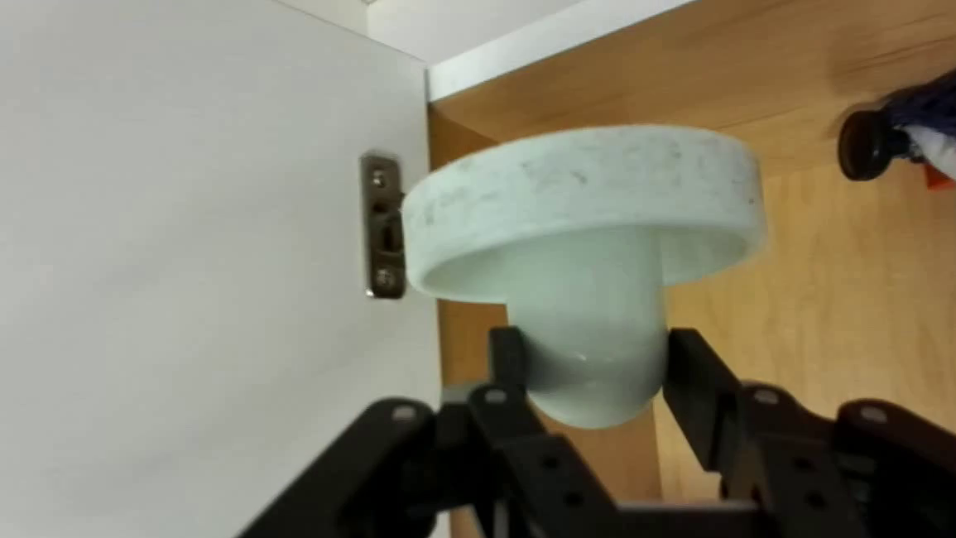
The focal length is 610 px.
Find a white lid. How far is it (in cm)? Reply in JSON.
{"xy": [584, 177], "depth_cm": 13.1}
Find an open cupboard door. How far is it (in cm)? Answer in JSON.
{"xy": [196, 290], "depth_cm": 21.0}
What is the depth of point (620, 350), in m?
0.150
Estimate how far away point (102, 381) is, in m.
0.187
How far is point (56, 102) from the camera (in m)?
0.189
